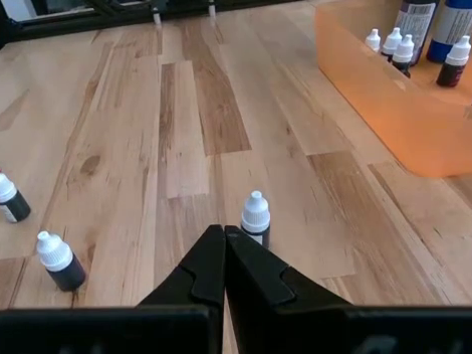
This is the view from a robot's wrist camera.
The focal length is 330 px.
fingertip-to-small bottle located at (7, 197) distance (millimetres) = 209
the translucent orange plastic tray located at (445, 136) left or right of hand = right
gripper approach distance the translucent orange plastic tray located at (445, 136) (millimetres) = 129
vertical fingertip jog to the translucent orange plastic tray located at (445, 136) in wrist frame (millimetres; use signs: + is up) = 6
